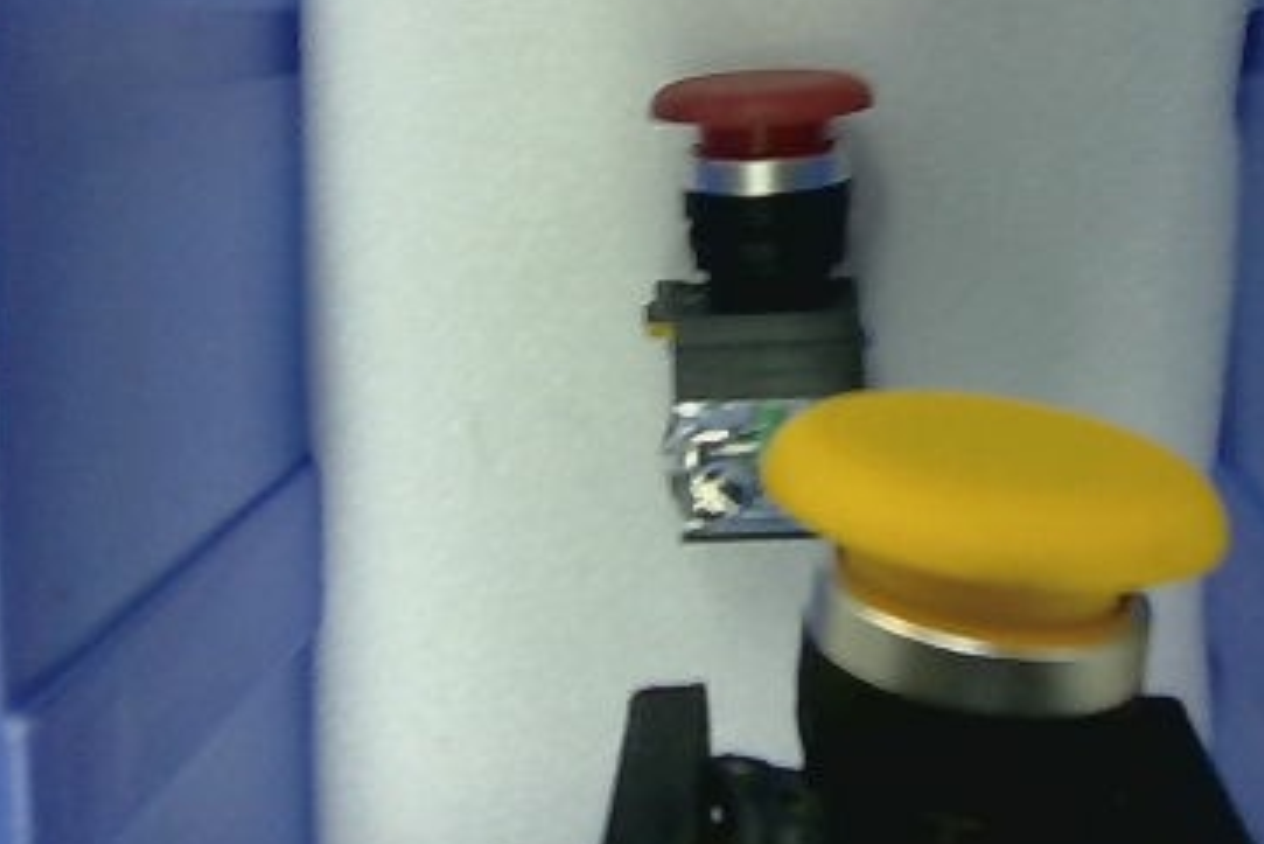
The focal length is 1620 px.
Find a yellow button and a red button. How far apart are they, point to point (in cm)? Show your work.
Yellow button: pixel (999, 520), depth ~ 13.9 cm
Red button: pixel (761, 110), depth ~ 26.2 cm
Gap in the image plane ~ 4.8 cm
Depth gap = 26.2 - 13.9 = 12.3 cm
Total distance = sqrt(gap in the image plane**2 + depth gap**2) = sqrt(4.8**2 + 12.3**2) = 13.2 cm
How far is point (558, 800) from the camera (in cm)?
31.3
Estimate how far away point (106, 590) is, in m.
0.229
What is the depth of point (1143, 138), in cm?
29.7
